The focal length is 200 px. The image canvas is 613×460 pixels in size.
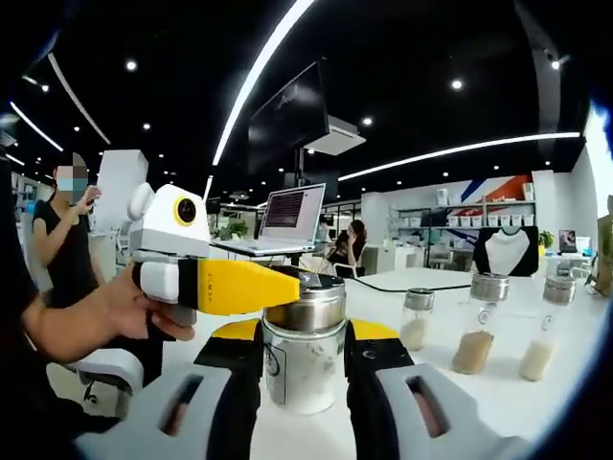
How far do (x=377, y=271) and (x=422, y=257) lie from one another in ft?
3.647

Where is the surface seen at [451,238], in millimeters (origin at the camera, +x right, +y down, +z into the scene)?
(3569, 205, 3981)

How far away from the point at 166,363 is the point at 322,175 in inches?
79.40

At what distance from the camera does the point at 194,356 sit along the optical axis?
0.632ft

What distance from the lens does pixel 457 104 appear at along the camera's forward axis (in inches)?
76.17

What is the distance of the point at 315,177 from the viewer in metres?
2.022

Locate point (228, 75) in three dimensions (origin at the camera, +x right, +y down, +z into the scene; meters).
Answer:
(-1.031, -2.086, 1.996)

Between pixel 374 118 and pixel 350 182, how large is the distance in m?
2.680

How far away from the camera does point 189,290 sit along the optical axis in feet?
0.276

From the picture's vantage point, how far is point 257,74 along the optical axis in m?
1.604

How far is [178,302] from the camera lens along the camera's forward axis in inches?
3.46

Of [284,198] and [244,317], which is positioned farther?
[284,198]

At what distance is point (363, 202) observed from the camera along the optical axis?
574.4 centimetres

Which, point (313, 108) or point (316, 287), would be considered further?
point (313, 108)

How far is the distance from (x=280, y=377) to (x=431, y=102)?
340.3 centimetres

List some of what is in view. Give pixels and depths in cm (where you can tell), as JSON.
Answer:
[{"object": "bottle", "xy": [305, 359], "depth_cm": 8.5}, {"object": "steel lid", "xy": [305, 309], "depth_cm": 8.8}, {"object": "laptop", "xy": [290, 213], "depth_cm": 83.5}, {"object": "white table", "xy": [498, 401]}]

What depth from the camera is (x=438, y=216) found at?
10.376 feet

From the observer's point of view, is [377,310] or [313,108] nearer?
[377,310]
